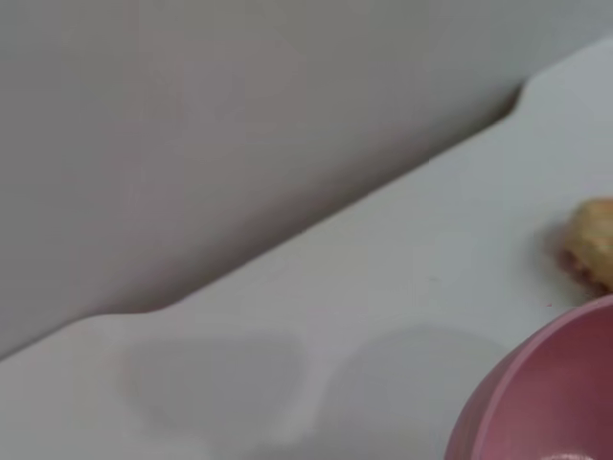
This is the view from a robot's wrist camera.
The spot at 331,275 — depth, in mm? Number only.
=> 397
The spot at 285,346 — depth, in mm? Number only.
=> 368
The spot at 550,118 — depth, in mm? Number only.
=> 495
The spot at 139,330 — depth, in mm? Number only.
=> 376
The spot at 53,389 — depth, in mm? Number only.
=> 351
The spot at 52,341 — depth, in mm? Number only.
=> 371
